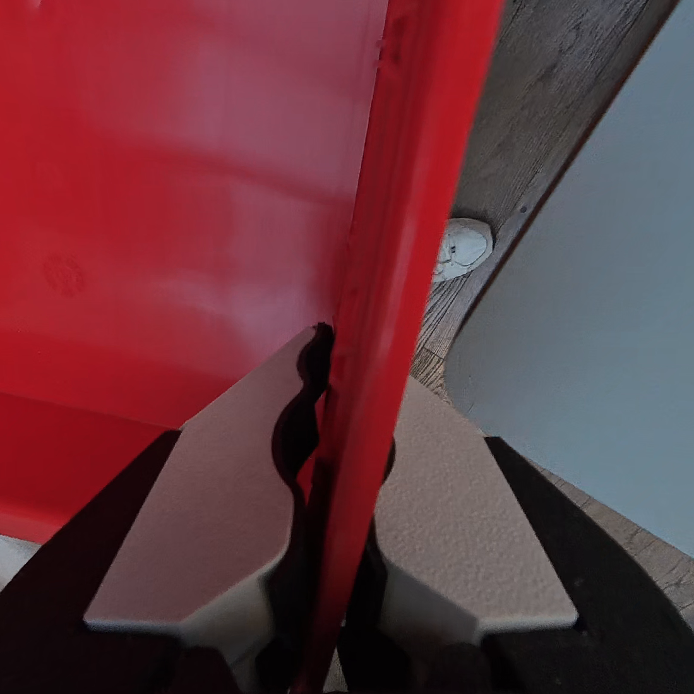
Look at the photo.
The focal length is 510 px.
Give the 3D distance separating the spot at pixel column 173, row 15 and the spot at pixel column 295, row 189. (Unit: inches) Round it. Roughly 2 in.
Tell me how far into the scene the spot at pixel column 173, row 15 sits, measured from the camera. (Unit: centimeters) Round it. 14 cm or so.
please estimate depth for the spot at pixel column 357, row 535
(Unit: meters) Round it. Roughly 0.08 m.
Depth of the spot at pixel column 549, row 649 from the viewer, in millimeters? Somewhere near 59 mm.
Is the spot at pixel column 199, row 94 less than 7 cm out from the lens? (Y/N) N
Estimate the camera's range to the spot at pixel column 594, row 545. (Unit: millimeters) I'd say 73 mm.
